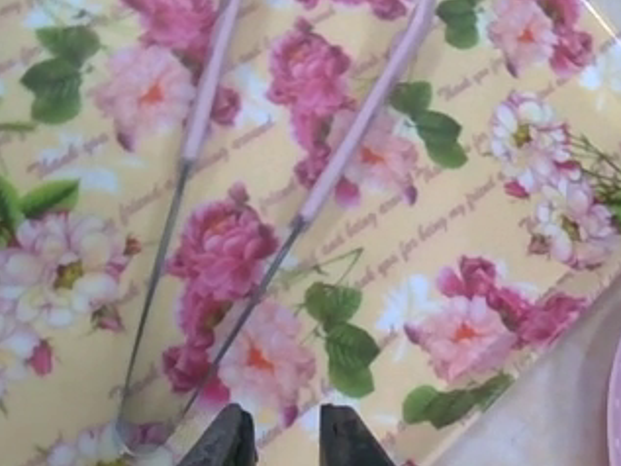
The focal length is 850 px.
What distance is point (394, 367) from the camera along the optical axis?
0.26 metres

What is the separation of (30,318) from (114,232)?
0.114 ft

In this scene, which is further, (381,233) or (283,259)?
(381,233)

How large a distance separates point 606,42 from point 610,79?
0.046 feet

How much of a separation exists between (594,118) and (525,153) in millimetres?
39

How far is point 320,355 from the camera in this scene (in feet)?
0.83

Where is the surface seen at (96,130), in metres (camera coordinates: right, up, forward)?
(-0.064, 0.030, 0.259)

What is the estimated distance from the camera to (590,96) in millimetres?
331

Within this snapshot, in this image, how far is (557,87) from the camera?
327 millimetres

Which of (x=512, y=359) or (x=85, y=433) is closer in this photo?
(x=85, y=433)

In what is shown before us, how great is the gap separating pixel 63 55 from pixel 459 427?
0.17 m

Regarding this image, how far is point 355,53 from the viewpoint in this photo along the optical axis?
11.80 inches

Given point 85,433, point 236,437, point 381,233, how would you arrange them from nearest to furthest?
point 236,437, point 85,433, point 381,233

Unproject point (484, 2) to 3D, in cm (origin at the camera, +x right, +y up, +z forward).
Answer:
(6.7, 8.7, 33.1)

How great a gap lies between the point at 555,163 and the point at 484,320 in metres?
0.07

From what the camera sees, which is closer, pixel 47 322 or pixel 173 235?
pixel 47 322

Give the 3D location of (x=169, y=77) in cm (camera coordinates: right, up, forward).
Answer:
(-4.5, 4.9, 27.3)

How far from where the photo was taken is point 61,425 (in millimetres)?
223

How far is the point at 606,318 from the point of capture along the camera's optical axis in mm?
297

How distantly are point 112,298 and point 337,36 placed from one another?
12.4 cm

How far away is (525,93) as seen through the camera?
320 mm

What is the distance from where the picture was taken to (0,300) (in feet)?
0.76

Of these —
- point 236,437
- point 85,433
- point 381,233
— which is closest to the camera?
point 236,437
